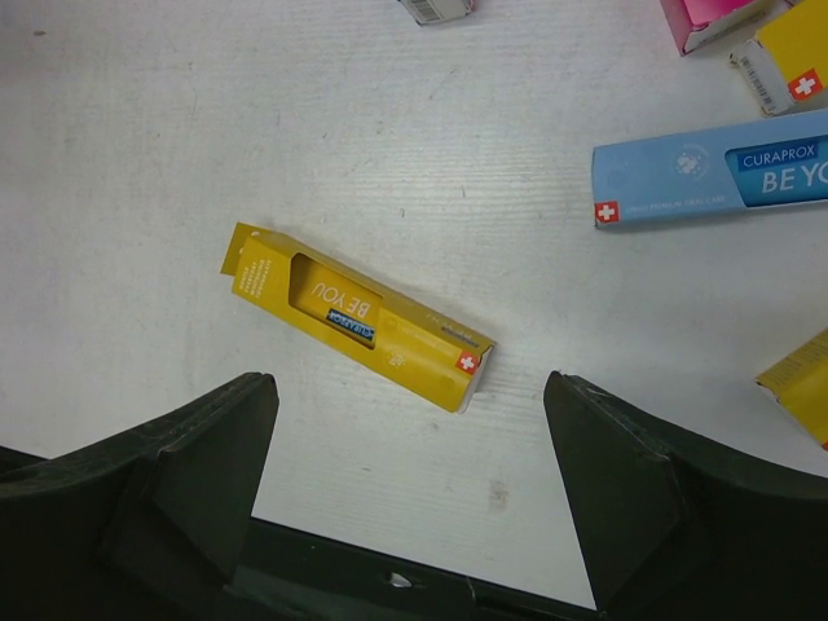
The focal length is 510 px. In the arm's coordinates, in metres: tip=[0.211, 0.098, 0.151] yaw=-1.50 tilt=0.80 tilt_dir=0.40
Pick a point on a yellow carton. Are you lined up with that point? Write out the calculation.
Yellow carton: pixel (369, 322)
Going straight down, the gripper lands at: (490, 309)
Offset right in the picture ≈ -0.065 m
Offset up in the picture ≈ -0.007 m
Picture right, in the arm's axes = (cos(yaw), sin(yaw)) = (cos(-1.50), sin(-1.50)) = (0.071, -0.997)
Picture up, in the arm's axes = (-sin(yaw), cos(yaw)) = (0.997, 0.071)
Move = offset right × picture right + offset up × picture up = -0.065 × (0.071, -0.997) + (-0.007) × (0.997, 0.071) = (-0.012, 0.064) m
Goal = tip + move = (0.211, 0.098) + (-0.012, 0.064) = (0.199, 0.162) m
Length of the move = √((-0.012)² + 0.064²) = 0.065 m
Lined up (within 0.02 m)? 0.065 ≥ 0.02, so no
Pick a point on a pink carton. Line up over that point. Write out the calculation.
Pink carton: pixel (696, 22)
Going straight down, the gripper lands at: (490, 309)
Offset right in the picture ≈ 0.093 m
Offset up in the picture ≈ 0.134 m
Picture right, in the arm's axes = (cos(yaw), sin(yaw)) = (cos(-1.50), sin(-1.50)) = (0.071, -0.997)
Picture up, in the arm's axes = (-sin(yaw), cos(yaw)) = (0.997, 0.071)
Move = offset right × picture right + offset up × picture up = 0.093 × (0.071, -0.997) + 0.134 × (0.997, 0.071) = (0.140, -0.083) m
Goal = tip + move = (0.211, 0.098) + (0.140, -0.083) = (0.351, 0.015) m
Length of the move = √(0.140² + (-0.083)²) = 0.163 m
Already lined up (within 0.02 m)? 0.163 ≥ 0.02, so no
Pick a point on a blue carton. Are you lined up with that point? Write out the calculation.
Blue carton: pixel (734, 168)
Going straight down, the gripper lands at: (490, 309)
Offset right in the picture ≈ 0.112 m
Offset up in the picture ≈ 0.071 m
Picture right, in the arm's axes = (cos(yaw), sin(yaw)) = (cos(-1.50), sin(-1.50)) = (0.071, -0.997)
Picture up, in the arm's axes = (-sin(yaw), cos(yaw)) = (0.997, 0.071)
Move = offset right × picture right + offset up × picture up = 0.112 × (0.071, -0.997) + 0.071 × (0.997, 0.071) = (0.079, -0.107) m
Goal = tip + move = (0.211, 0.098) + (0.079, -0.107) = (0.290, -0.009) m
Length of the move = √(0.079² + (-0.107)²) = 0.133 m
Lined up (within 0.02 m)? 0.133 ≥ 0.02, so no
